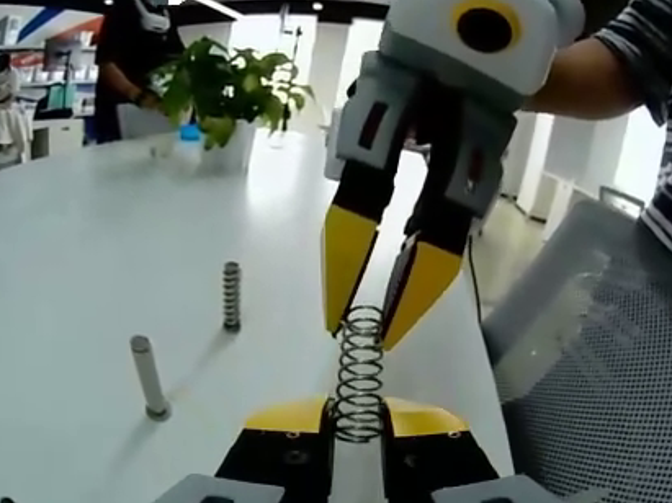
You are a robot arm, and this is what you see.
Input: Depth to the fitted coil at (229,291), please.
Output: Around 248 mm.
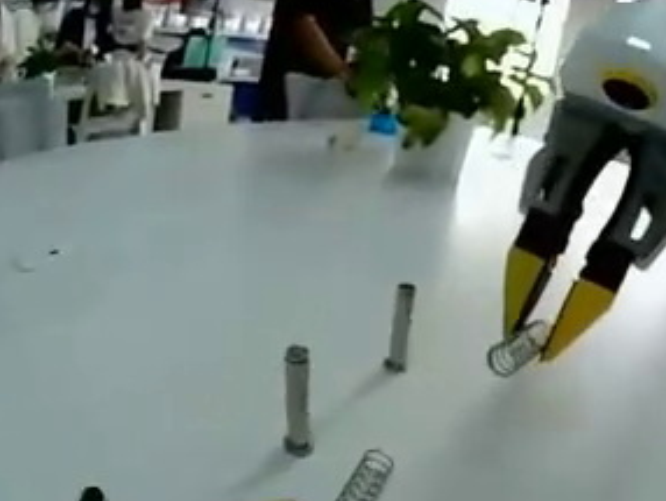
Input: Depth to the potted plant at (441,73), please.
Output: Around 779 mm.
